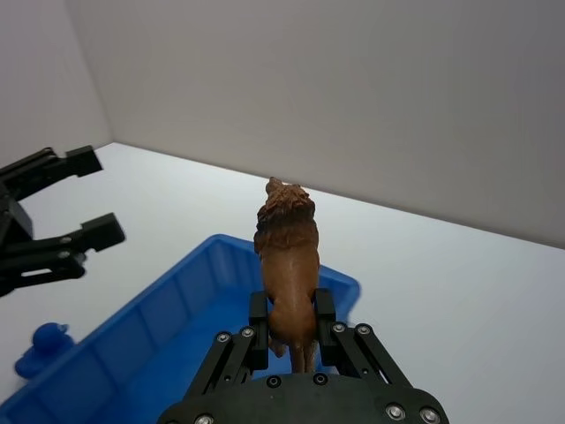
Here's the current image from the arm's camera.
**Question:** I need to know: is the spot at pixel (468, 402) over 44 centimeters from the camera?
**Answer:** No

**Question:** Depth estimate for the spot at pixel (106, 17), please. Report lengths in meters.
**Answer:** 0.675 meters

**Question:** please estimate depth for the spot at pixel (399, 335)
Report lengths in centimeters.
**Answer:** 34.5 centimeters

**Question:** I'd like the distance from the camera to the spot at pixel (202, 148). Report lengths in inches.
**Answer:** 28.1 inches

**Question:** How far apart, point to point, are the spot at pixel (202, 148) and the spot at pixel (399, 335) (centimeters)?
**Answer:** 52.7 centimeters

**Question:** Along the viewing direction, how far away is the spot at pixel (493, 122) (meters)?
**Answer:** 0.399 meters

